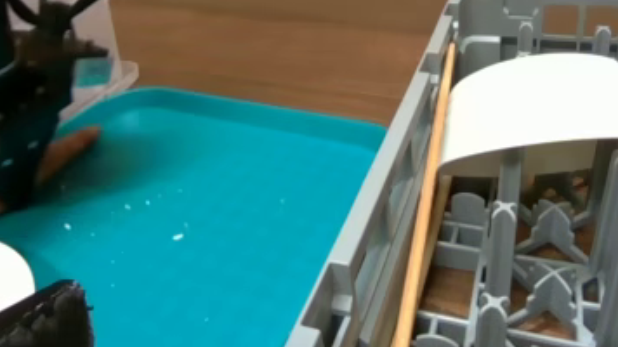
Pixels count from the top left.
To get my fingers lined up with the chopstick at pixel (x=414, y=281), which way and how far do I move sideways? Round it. right 3 cm
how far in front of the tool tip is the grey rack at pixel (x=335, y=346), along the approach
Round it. 8 cm
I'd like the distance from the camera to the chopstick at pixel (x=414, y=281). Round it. 27 cm
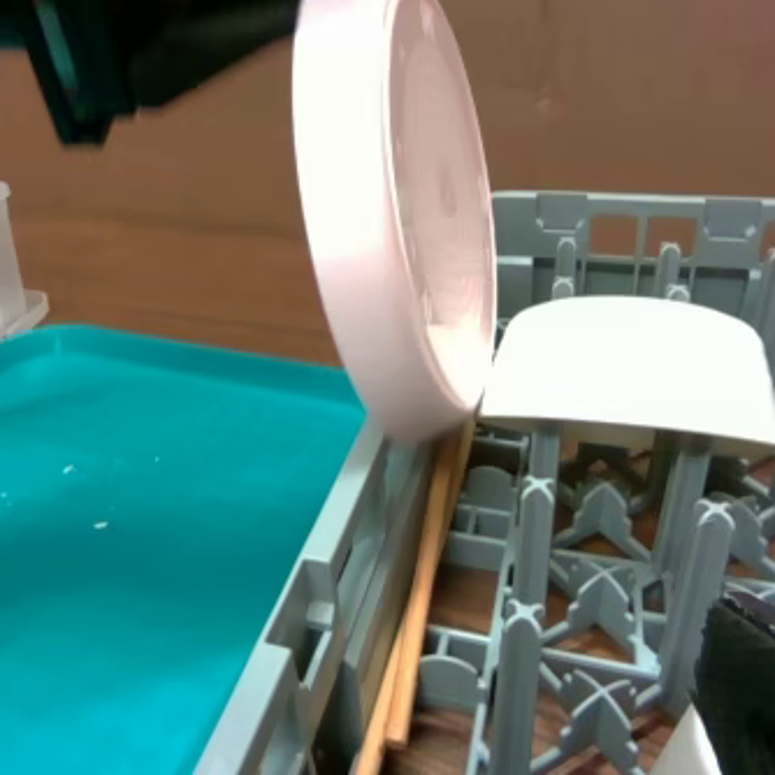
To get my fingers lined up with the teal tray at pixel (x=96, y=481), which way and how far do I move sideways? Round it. left 13 cm
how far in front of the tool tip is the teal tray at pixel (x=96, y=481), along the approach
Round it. 26 cm
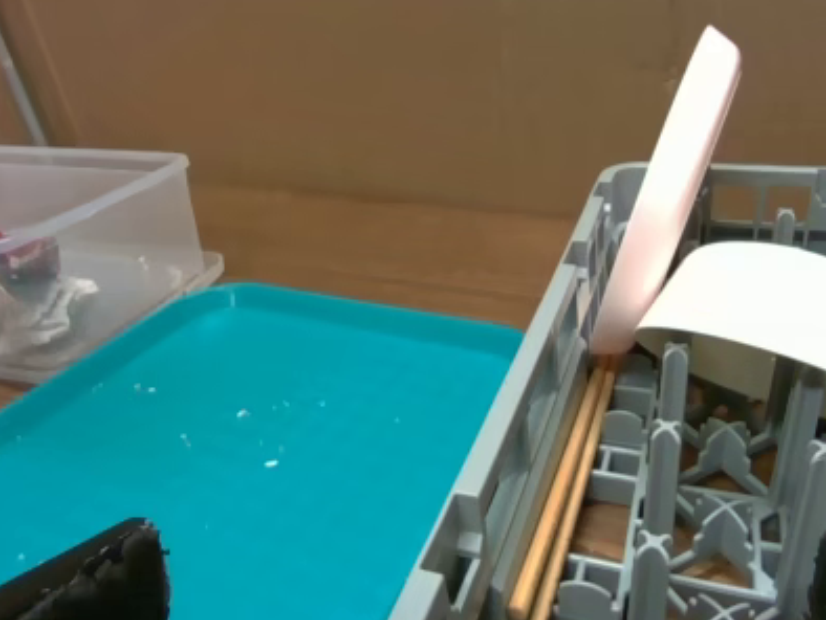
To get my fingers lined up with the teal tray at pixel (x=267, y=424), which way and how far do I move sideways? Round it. left 13 cm
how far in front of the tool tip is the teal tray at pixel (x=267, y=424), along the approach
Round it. 26 cm
